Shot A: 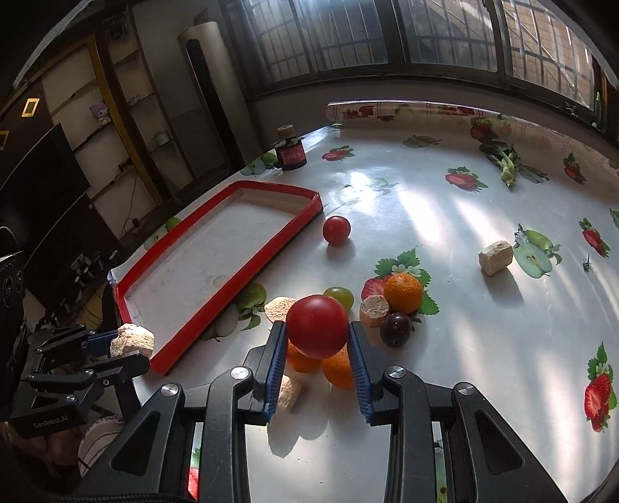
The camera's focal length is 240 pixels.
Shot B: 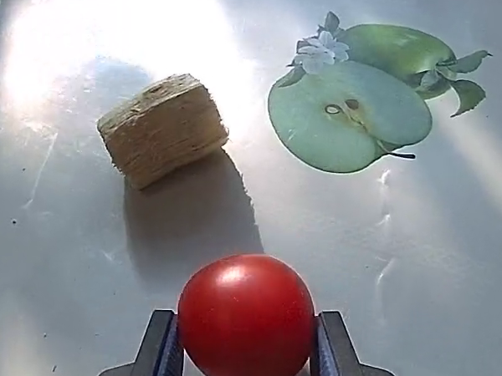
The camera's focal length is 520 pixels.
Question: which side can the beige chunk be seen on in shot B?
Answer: Left.

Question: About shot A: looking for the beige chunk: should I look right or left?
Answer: Right.

